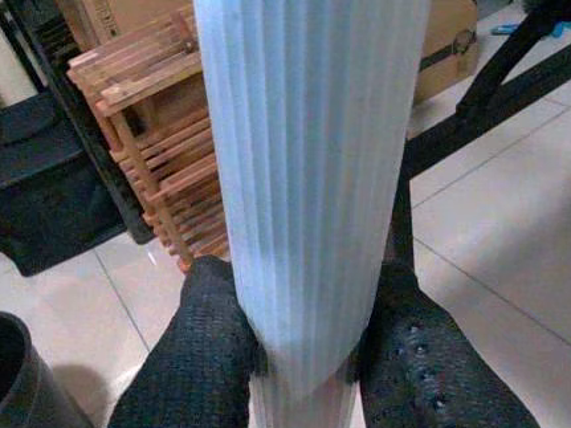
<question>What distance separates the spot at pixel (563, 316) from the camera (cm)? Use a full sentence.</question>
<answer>The spot at pixel (563, 316) appears at a camera distance of 85.3 centimetres.</answer>
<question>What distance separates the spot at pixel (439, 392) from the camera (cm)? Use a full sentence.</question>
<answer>The spot at pixel (439, 392) appears at a camera distance of 6.2 centimetres.</answer>
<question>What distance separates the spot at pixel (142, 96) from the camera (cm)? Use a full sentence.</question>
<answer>The spot at pixel (142, 96) appears at a camera distance of 82.8 centimetres.</answer>
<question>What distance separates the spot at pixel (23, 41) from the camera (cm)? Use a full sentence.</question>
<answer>The spot at pixel (23, 41) appears at a camera distance of 96.1 centimetres.</answer>
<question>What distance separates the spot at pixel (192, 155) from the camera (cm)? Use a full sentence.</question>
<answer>The spot at pixel (192, 155) appears at a camera distance of 102.7 centimetres.</answer>
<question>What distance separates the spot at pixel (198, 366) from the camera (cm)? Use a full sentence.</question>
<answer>The spot at pixel (198, 366) appears at a camera distance of 6.2 centimetres.</answer>
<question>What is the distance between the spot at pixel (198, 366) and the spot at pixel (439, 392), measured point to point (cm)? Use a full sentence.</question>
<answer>The actual distance between the spot at pixel (198, 366) and the spot at pixel (439, 392) is close to 2.9 centimetres.</answer>
